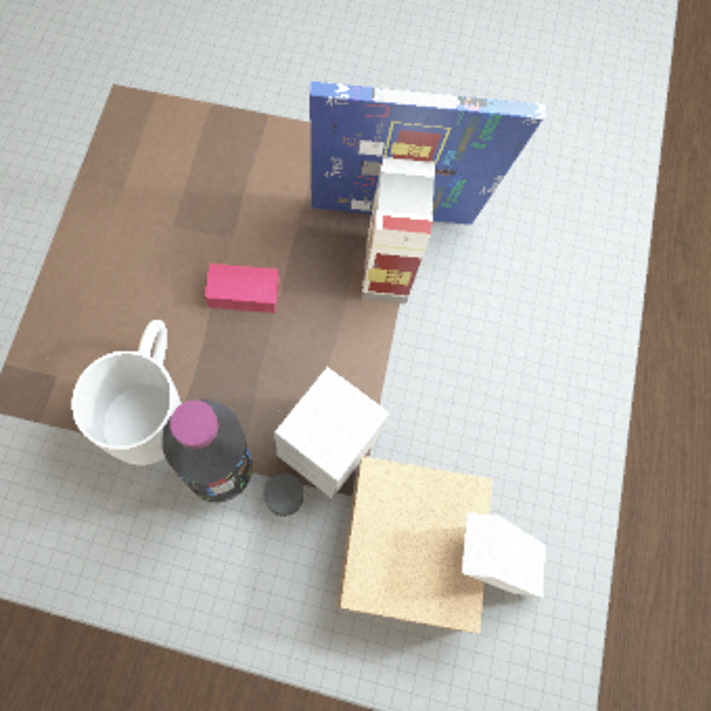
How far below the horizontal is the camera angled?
About 71°.
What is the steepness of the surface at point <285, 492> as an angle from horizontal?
About 0°.
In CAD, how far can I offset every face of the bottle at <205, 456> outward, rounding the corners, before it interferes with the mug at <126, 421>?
About 1 cm.
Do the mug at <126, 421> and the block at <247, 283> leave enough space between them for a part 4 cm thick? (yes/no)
Yes.
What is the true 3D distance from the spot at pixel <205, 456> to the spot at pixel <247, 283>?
About 21 cm.
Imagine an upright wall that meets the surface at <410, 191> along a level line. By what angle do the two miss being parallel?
About 90°.
